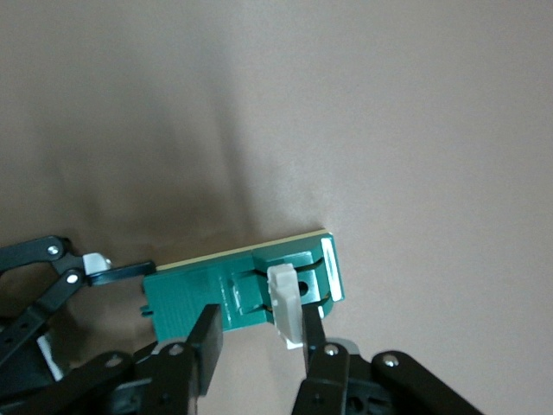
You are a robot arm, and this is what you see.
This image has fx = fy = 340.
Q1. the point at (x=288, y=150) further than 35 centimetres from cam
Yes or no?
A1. No.

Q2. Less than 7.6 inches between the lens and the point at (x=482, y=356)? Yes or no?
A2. No.

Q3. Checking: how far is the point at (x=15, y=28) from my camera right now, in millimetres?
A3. Around 208 millimetres.

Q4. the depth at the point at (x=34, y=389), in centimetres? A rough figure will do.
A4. Around 18 centimetres.

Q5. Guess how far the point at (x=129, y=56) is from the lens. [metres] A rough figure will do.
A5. Around 0.22 metres.

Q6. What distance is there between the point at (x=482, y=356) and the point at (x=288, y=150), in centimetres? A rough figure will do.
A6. Around 22 centimetres.

